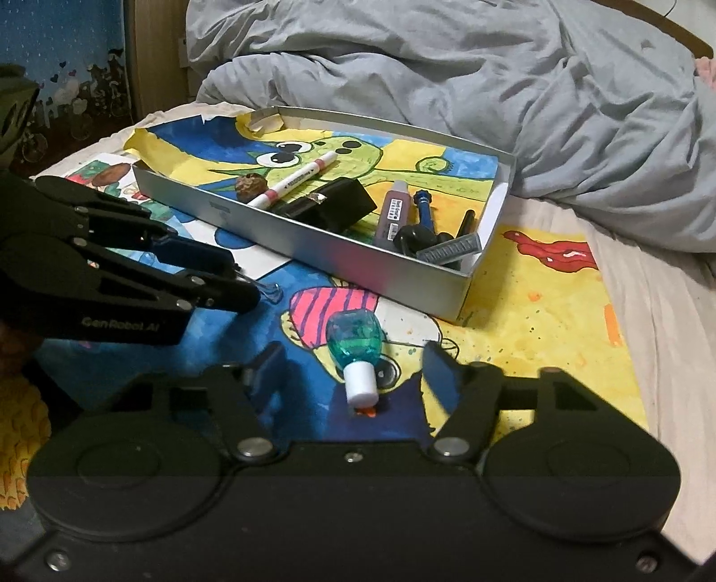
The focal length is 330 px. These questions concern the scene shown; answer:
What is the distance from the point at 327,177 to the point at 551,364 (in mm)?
263

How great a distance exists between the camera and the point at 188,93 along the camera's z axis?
41.87 inches

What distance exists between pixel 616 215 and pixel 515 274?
173mm

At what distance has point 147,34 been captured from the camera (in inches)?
30.72

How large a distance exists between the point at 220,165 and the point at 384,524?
0.376 metres

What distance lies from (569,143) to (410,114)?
198mm

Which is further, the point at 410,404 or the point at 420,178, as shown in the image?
the point at 420,178

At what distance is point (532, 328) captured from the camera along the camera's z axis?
0.181 meters

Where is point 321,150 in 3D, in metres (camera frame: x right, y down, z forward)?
(-0.042, -0.151, 0.383)

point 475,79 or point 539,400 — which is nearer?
point 539,400

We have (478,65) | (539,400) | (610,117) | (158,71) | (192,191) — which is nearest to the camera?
(539,400)

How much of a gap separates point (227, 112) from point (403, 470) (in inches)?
25.41

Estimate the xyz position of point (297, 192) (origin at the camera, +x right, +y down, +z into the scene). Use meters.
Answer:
(-0.054, -0.077, 0.299)

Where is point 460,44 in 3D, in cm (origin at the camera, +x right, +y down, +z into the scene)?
(14.4, -31.9, 36.2)

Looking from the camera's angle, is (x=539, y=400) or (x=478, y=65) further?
(x=478, y=65)

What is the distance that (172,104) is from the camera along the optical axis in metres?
1.037

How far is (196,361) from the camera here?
159 mm

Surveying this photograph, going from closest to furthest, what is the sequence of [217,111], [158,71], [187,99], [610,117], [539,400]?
1. [539,400]
2. [610,117]
3. [217,111]
4. [158,71]
5. [187,99]

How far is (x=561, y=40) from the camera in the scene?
33.1 cm

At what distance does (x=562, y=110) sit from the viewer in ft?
0.939

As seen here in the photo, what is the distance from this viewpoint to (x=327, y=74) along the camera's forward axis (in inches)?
17.38

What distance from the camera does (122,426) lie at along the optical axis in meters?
0.052

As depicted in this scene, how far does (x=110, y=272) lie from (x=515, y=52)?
1.647ft
